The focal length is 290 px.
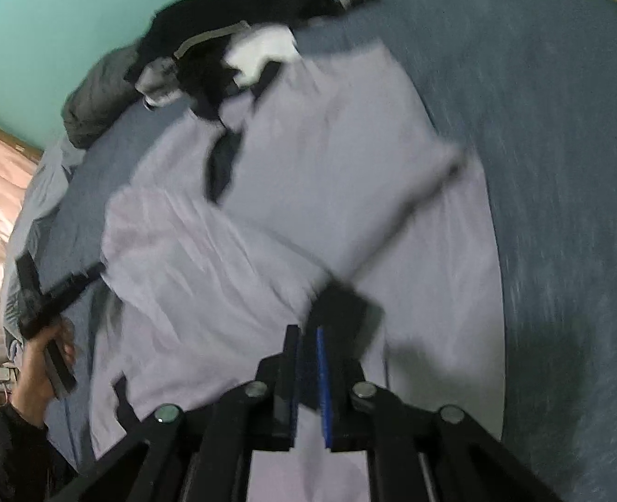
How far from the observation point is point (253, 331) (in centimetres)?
22.1

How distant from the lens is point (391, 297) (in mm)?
209

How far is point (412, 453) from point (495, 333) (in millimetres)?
148

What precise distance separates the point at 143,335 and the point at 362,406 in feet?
0.995

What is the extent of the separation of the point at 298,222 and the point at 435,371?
163mm

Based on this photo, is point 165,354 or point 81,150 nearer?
point 165,354

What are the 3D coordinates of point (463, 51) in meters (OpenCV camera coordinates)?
(0.208, -0.272, 0.276)

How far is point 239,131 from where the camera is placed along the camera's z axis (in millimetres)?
385

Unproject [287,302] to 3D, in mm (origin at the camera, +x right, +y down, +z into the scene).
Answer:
(-15, 38, 212)

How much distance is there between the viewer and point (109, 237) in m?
0.368

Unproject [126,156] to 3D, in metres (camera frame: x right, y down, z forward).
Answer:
(-0.477, -0.253, 0.618)

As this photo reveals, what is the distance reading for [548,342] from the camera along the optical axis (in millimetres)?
144

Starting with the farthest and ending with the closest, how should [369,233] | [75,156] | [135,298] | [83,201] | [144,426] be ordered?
[75,156] → [83,201] → [135,298] → [369,233] → [144,426]

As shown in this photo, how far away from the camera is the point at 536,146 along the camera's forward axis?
0.645 feet

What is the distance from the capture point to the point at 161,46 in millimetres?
531

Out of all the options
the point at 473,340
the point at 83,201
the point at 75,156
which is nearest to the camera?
the point at 473,340

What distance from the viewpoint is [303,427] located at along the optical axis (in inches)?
6.91

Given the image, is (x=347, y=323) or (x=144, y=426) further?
(x=347, y=323)

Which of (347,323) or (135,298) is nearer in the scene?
(347,323)

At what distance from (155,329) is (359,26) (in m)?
0.571

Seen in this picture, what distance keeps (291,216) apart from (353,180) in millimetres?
63

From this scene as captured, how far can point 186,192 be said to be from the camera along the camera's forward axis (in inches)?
14.17

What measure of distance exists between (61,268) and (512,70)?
1.058m
